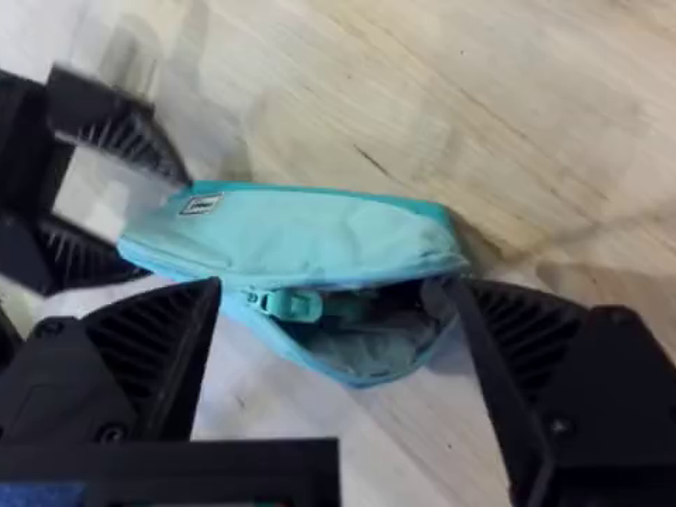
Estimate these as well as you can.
<question>Find the depth of the spot at pixel (158, 85). Answer in inches. Format: JSON</question>
<answer>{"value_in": 17}</answer>
<question>What is the direct line distance between the spot at pixel (299, 113) and the pouch at (313, 261), in inches? Format: JSON</question>
<answer>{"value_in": 6}</answer>
<question>The spot at pixel (0, 200) closer than 18 inches to the lens? Format: JSON</question>
<answer>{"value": true}</answer>
<question>Camera distance of the spot at pixel (530, 54), in inches? Format: JSON</question>
<answer>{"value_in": 11}</answer>
<question>Guess how far the pouch at (313, 261) is from the lens. Answer in inches. Format: JSON</question>
<answer>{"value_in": 10}</answer>
<question>What depth does the camera see the spot at pixel (175, 210) at, in inches? Format: JSON</question>
<answer>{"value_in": 14}</answer>
<question>How far is the spot at pixel (0, 200) to the spot at pixel (175, 210), in inches? Format: JSON</question>
<answer>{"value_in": 4}</answer>
<question>Depth reading at the spot at pixel (349, 434), in inches? Format: JSON</question>
<answer>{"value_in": 14}</answer>
